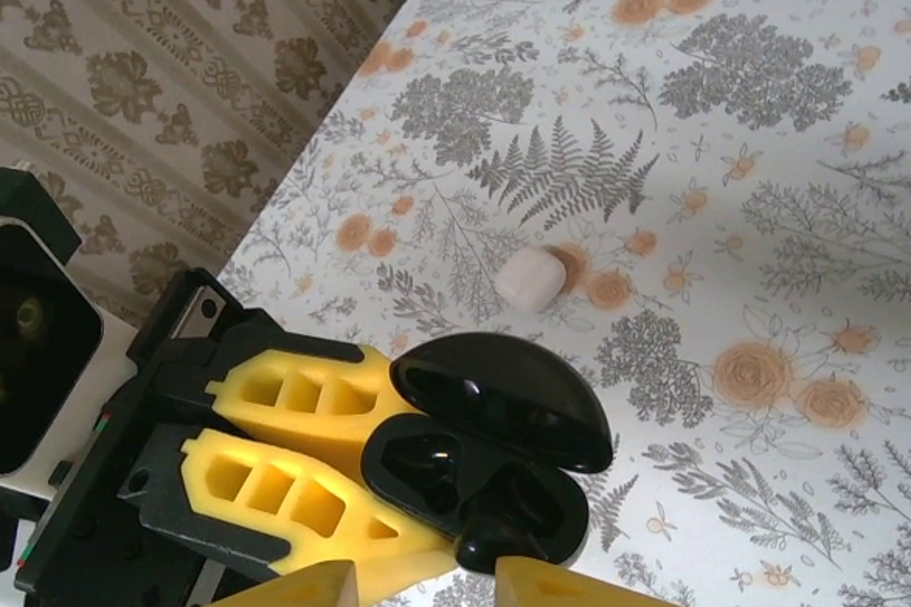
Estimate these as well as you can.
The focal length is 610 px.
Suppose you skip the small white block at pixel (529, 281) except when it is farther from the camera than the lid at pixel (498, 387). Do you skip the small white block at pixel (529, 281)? no
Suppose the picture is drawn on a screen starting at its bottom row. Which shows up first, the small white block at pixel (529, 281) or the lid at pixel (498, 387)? the lid
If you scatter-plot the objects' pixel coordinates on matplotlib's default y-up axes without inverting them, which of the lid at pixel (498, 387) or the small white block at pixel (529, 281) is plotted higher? the lid
